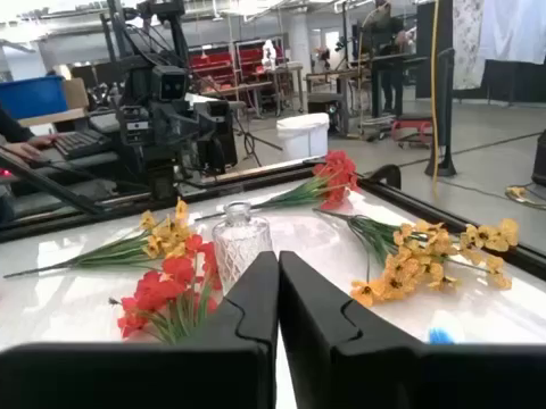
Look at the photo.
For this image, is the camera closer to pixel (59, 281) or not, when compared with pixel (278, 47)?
Yes
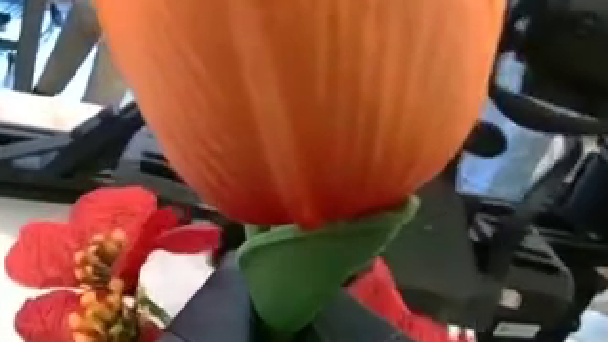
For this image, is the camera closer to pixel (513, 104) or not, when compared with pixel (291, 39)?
No
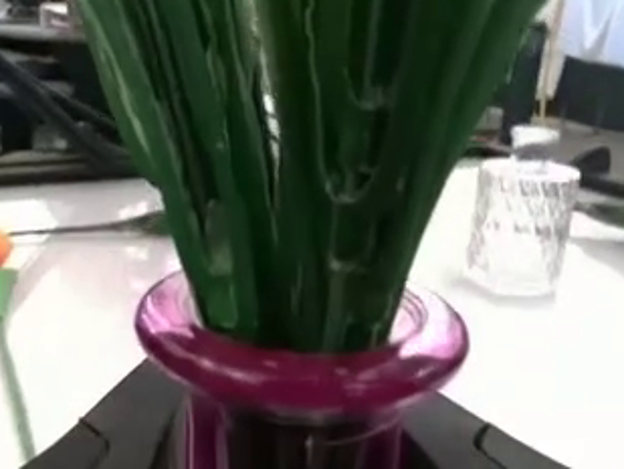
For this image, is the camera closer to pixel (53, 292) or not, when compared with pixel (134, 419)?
No
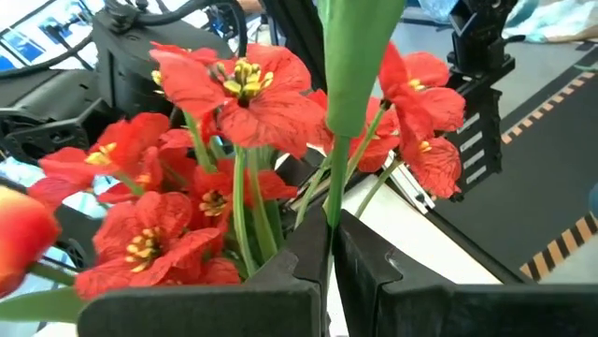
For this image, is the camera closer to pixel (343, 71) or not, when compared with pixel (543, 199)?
Yes
